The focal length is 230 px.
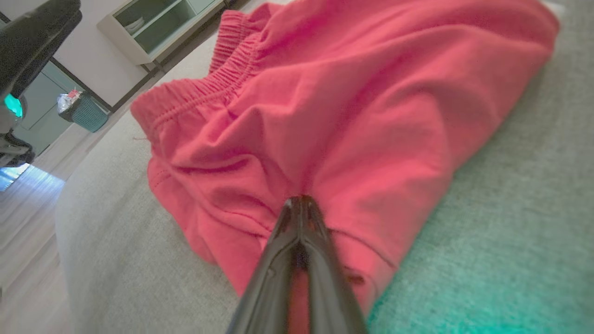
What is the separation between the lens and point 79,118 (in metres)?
1.66

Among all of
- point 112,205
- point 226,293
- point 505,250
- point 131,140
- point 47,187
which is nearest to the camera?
point 505,250

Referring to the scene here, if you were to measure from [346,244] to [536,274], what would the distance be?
2.11 inches

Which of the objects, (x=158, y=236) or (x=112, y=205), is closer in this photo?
(x=158, y=236)

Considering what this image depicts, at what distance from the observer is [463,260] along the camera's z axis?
0.232ft

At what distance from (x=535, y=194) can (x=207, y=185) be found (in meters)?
0.12

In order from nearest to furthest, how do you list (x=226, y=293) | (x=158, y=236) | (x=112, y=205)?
(x=226, y=293), (x=158, y=236), (x=112, y=205)

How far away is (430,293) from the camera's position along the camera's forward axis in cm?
7.1

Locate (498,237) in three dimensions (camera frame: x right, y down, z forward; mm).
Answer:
(63, 16, 70)

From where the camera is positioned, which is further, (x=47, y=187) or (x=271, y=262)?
(x=47, y=187)

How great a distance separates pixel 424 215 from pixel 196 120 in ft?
0.36

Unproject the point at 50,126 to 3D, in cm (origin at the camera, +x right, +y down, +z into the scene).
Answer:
(-219.8, -52.7, 193.6)

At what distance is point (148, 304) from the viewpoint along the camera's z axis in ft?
0.43

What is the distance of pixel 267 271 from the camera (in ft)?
0.21

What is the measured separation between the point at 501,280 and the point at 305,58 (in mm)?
118

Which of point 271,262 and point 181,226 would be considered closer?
point 271,262

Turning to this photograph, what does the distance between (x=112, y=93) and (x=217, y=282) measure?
2.31m

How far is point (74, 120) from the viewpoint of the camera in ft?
5.44

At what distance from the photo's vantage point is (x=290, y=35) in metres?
0.12

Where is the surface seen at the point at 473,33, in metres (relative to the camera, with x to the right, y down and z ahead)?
(0.058, -0.051, 0.073)

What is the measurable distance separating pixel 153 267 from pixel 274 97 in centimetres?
13.0

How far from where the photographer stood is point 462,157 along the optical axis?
80mm

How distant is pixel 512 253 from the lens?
0.216 ft
